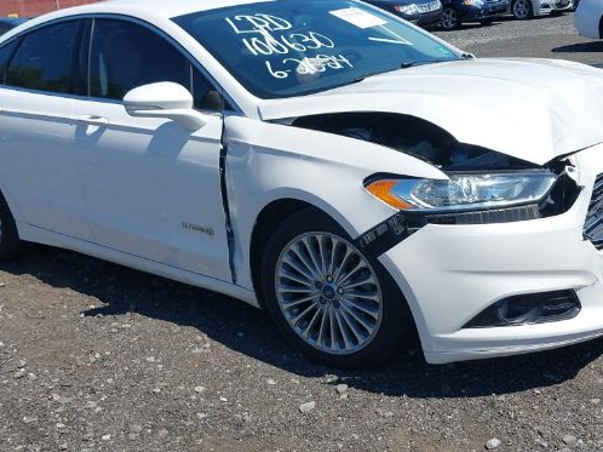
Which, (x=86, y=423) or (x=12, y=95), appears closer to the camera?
(x=86, y=423)

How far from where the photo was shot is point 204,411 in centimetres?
386

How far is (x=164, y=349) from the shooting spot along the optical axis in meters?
4.49

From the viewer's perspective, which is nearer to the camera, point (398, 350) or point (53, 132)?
point (398, 350)

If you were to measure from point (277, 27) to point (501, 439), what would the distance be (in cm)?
238

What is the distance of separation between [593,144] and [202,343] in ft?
6.92

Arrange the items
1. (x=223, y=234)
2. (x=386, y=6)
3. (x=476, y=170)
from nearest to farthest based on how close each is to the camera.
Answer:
(x=476, y=170)
(x=223, y=234)
(x=386, y=6)

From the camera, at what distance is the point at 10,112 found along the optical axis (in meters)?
5.46

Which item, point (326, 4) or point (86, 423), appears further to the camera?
point (326, 4)

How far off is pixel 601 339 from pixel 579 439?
0.88 m

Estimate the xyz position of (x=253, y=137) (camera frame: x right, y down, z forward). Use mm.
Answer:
(-215, -399, 4034)

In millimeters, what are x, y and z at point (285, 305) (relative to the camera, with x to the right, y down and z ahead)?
(-74, 365, 4110)

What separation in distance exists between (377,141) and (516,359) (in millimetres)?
1190

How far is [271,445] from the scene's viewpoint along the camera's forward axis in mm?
3544

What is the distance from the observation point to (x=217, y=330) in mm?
4653

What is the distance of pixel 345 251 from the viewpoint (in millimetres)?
3809

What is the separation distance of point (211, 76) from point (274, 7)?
30.5 inches

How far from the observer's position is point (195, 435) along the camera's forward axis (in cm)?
367

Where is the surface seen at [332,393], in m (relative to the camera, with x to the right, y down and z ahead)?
(0.13, 0.72, 3.87)

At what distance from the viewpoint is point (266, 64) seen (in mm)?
4357

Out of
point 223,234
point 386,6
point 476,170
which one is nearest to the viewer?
point 476,170

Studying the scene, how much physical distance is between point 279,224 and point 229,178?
1.06 ft

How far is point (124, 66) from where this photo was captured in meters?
4.83
